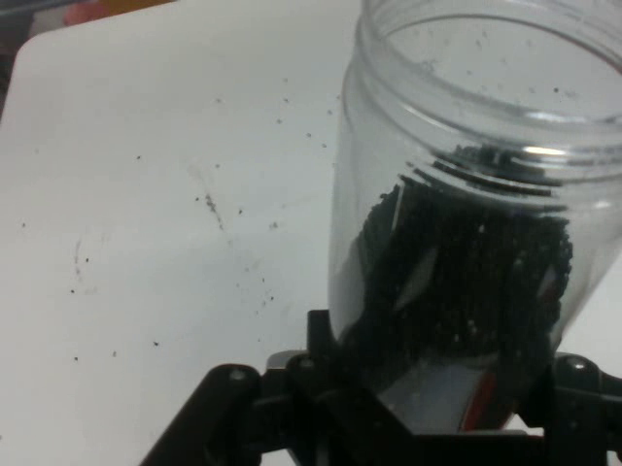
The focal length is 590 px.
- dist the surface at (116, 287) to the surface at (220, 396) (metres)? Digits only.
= 0.363
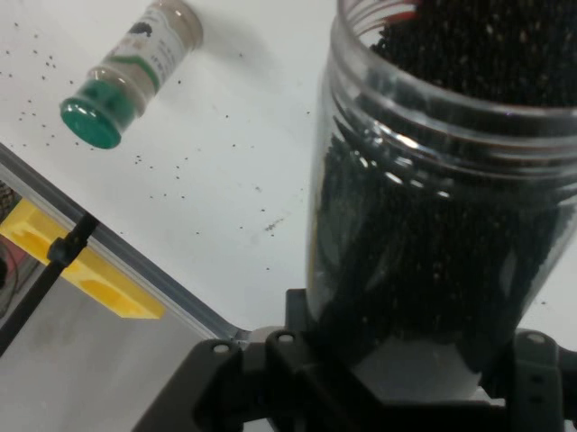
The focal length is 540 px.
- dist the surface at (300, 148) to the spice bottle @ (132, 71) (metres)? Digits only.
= 0.145
